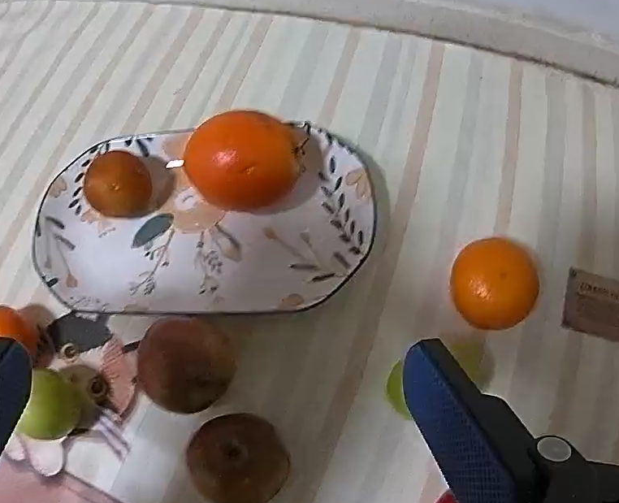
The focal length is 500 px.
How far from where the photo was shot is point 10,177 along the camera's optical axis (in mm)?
439

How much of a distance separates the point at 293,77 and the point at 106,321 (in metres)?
0.279

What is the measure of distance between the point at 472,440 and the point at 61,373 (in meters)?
0.362

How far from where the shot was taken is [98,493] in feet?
1.055

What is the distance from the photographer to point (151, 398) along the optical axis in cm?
30.6

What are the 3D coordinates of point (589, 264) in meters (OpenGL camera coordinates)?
(0.232, -0.015, -0.367)

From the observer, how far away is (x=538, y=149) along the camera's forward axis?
0.409 metres

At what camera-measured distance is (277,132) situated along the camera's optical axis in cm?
34.6

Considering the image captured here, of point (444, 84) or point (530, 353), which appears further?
point (444, 84)

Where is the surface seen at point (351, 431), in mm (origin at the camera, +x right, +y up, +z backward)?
(32, -125, -335)

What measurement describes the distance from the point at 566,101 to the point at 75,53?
533 millimetres

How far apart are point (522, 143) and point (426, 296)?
168mm

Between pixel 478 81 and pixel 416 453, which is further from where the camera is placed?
pixel 478 81

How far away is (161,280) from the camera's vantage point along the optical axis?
1.242 ft

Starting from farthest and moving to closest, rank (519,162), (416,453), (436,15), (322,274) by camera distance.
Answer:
1. (436,15)
2. (519,162)
3. (322,274)
4. (416,453)

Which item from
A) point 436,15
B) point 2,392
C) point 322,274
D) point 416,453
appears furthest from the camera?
point 436,15

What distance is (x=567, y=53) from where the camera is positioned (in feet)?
1.384

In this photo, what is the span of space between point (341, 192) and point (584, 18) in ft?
0.975

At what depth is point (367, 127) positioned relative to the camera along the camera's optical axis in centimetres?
42.9

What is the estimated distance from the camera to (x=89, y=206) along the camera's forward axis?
0.408 metres

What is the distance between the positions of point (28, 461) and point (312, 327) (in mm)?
250

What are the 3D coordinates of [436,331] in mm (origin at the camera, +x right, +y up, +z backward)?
(94, -59, -358)

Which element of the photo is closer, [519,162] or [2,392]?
[2,392]
